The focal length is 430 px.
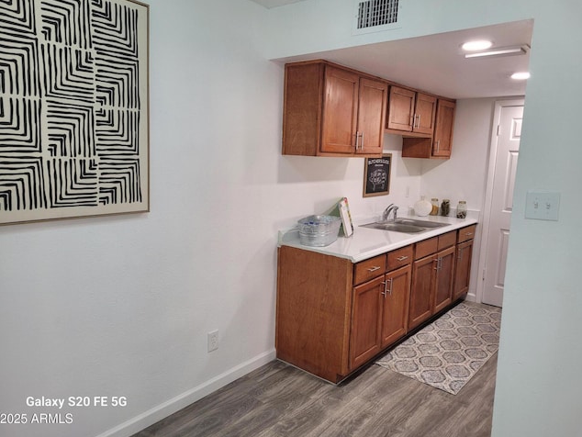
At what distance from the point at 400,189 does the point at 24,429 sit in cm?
370

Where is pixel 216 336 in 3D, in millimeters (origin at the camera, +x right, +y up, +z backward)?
(-466, -735, -2706)

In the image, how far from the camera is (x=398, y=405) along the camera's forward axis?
265 centimetres

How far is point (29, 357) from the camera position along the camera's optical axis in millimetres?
1850

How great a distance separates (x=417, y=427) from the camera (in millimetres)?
2440

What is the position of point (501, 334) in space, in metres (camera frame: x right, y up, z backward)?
(0.94, -0.52, -1.94)

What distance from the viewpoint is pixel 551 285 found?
181 cm

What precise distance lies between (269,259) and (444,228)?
1751 mm

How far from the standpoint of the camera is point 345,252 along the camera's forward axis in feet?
9.12

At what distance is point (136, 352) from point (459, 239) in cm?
312

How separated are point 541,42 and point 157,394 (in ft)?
8.24

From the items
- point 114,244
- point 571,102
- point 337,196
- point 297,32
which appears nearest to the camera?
point 571,102

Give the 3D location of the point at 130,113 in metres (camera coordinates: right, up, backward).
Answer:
(-0.76, 0.50, -2.06)

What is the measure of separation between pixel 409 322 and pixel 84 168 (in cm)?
266

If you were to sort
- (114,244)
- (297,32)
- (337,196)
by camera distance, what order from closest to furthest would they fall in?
(114,244) → (297,32) → (337,196)

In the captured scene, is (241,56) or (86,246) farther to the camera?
(241,56)

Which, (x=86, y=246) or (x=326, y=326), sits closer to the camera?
(x=86, y=246)

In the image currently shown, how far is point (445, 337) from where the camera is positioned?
363 cm

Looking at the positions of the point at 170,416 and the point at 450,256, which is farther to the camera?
the point at 450,256

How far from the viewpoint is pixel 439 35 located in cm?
206

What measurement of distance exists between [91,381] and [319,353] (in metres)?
1.42

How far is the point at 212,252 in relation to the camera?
2.60 m

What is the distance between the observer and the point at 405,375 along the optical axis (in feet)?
9.83
